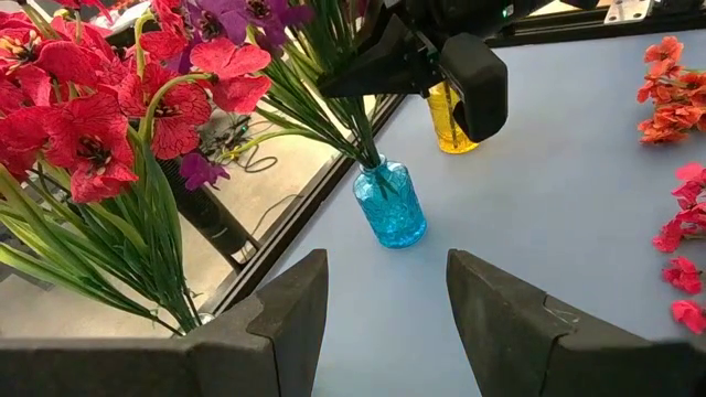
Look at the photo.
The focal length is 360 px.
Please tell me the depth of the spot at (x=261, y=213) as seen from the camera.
2060 mm
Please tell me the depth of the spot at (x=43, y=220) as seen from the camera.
160 mm
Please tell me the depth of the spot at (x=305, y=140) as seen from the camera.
2448 mm
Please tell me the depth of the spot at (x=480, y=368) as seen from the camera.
85 mm
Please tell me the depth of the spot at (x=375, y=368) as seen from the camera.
331 mm
